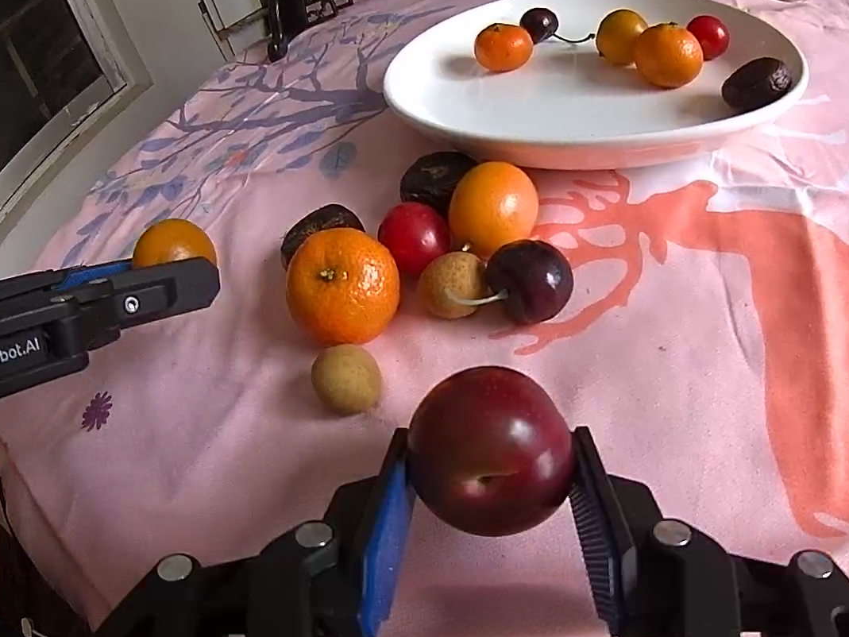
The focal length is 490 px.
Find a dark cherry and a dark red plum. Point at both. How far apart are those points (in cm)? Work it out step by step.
Dark cherry: pixel (530, 280), depth: about 16.2 cm
Dark red plum: pixel (491, 448), depth: about 10.0 cm
Offset across the image: about 4.2 cm
Depth offset = 16.2 - 10.0 = 6.2 cm
Total distance = sqrt(offset across the image^2 + depth offset^2) = sqrt(4.2^2 + 6.2^2) = 7.5 cm
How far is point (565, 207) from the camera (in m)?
0.211
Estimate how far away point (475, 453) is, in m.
0.100
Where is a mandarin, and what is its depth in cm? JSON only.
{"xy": [342, 284], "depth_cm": 16.4}
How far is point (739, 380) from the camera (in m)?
0.144
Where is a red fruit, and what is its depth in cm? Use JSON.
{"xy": [414, 237], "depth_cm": 18.8}
